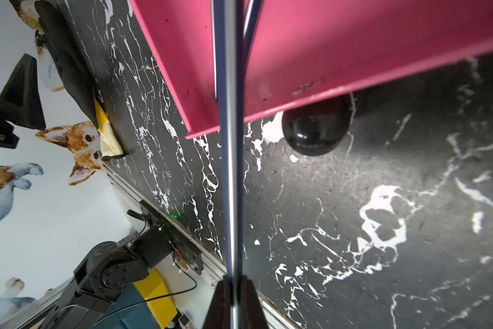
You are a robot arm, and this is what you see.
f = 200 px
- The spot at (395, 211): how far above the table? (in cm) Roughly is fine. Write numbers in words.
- zero centimetres
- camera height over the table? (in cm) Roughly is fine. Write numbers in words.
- twelve centimetres
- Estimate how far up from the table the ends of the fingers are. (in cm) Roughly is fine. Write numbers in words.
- eight centimetres
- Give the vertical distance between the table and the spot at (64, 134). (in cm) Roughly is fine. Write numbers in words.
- five centimetres
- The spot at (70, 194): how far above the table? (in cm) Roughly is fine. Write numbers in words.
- ten centimetres
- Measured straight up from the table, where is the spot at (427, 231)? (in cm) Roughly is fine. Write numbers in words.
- zero centimetres
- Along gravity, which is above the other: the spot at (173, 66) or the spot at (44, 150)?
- the spot at (44, 150)
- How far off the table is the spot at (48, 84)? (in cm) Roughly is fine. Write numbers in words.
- three centimetres
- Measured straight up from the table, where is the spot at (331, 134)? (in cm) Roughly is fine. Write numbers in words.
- three centimetres
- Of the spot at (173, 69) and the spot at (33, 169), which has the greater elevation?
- the spot at (33, 169)
